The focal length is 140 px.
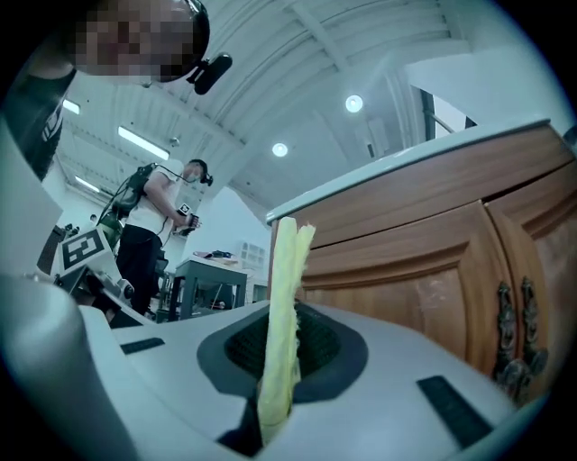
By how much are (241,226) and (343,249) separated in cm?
426.1

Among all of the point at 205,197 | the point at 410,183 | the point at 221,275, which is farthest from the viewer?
the point at 205,197

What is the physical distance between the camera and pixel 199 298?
905 mm

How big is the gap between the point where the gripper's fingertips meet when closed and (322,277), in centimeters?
6.6

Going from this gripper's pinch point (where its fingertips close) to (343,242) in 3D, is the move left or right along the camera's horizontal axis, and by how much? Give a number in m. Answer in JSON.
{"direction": "right", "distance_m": 0.070}

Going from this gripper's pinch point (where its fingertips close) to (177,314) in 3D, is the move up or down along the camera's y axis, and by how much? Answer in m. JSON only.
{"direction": "down", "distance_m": 0.672}

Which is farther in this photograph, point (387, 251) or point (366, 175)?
point (366, 175)

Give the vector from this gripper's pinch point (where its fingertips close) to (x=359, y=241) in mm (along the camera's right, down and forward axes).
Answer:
(84, -43, 31)

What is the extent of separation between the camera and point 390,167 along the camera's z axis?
132 mm

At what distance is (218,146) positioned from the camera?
206.7 centimetres

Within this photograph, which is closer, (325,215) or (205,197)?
(325,215)

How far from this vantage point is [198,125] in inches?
60.21

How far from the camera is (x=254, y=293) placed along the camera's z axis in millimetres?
3755

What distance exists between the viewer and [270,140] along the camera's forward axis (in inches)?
72.83

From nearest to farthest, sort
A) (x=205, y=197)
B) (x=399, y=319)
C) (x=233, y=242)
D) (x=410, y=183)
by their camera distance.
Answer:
(x=399, y=319), (x=410, y=183), (x=205, y=197), (x=233, y=242)

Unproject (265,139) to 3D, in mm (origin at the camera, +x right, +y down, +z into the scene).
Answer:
(-348, -1444, 1844)

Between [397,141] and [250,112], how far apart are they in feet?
16.472

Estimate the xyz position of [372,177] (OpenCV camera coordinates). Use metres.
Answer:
(0.105, -0.068, 0.147)

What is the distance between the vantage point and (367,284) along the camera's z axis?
0.121 metres

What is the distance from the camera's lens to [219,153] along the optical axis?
86.77 inches

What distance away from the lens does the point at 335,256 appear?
0.494ft

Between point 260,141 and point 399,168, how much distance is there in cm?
228.5

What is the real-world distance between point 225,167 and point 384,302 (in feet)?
9.584

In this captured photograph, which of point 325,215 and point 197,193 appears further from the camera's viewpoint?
point 197,193

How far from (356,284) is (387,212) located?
3.30 inches

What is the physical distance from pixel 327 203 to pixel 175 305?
1.435m

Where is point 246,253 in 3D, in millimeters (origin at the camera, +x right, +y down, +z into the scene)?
(-1277, 647, 4065)
